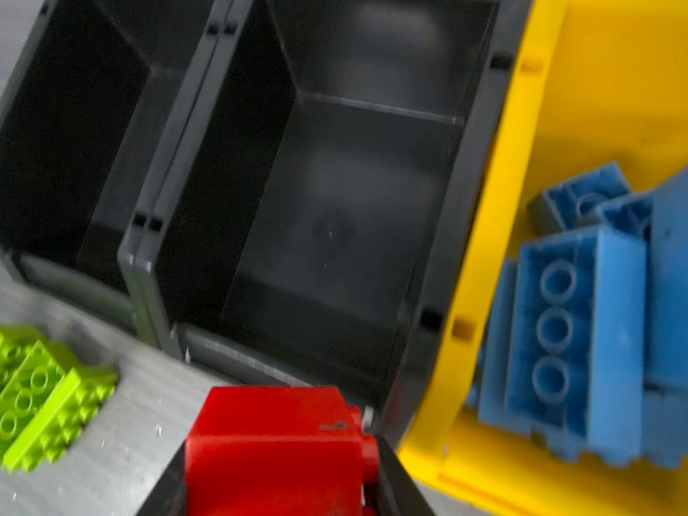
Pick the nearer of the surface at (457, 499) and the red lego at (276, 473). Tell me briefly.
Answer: the red lego at (276, 473)
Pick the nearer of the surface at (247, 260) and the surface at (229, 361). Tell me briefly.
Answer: the surface at (229, 361)
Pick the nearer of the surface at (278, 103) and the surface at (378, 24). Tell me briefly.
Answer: the surface at (378, 24)
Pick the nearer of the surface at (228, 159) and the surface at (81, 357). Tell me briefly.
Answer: the surface at (228, 159)
